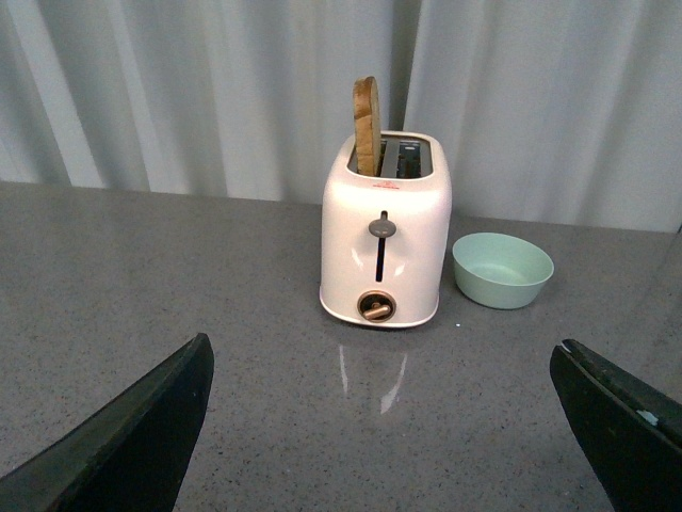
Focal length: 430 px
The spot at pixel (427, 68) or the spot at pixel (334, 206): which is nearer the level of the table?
The spot at pixel (334, 206).
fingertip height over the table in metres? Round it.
0.23 m.
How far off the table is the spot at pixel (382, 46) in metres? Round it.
0.26 m.
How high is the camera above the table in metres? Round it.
0.30 m.
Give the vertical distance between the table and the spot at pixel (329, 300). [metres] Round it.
0.04 m.
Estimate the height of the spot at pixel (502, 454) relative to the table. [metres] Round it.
0.00 m.
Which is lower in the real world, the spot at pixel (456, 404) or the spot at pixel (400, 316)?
The spot at pixel (456, 404).
